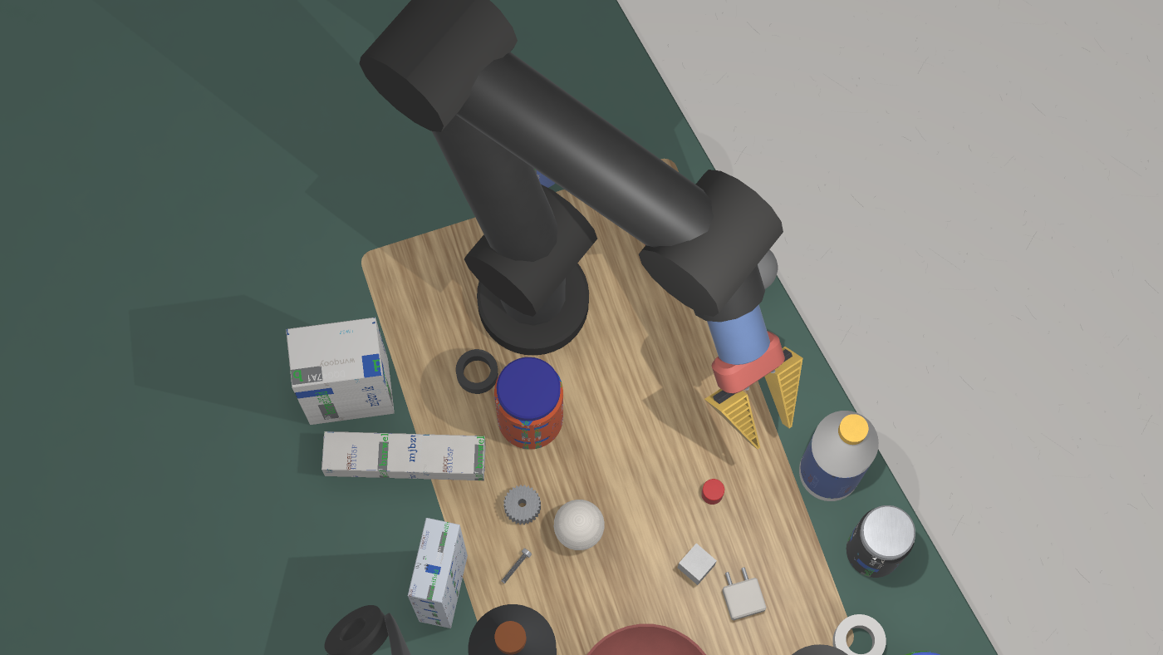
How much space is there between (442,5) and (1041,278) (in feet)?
5.108

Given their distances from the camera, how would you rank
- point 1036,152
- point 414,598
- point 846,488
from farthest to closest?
point 1036,152 > point 846,488 > point 414,598

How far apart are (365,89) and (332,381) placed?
0.442 metres

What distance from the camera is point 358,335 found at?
216.2 centimetres

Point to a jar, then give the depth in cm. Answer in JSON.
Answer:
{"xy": [880, 541], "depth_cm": 215.4}

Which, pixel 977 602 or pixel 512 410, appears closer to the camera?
pixel 512 410

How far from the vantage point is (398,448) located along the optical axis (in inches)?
88.88

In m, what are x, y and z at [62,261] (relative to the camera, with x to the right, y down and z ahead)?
(-0.610, -0.078, 2.356)

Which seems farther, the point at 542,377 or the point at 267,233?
the point at 267,233

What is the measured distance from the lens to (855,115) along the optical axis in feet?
10.386

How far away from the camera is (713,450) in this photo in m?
2.296

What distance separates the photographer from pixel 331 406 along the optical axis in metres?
2.237

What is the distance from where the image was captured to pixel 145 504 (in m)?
2.272

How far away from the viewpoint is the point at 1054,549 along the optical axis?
2.965 meters

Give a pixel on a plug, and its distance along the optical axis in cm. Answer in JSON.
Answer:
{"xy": [743, 597], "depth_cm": 223.2}

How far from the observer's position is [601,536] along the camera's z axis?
7.326ft

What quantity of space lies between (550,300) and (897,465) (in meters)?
0.950

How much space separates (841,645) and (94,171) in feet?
3.397

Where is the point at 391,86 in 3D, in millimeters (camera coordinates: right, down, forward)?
(-172, -218, 1815)
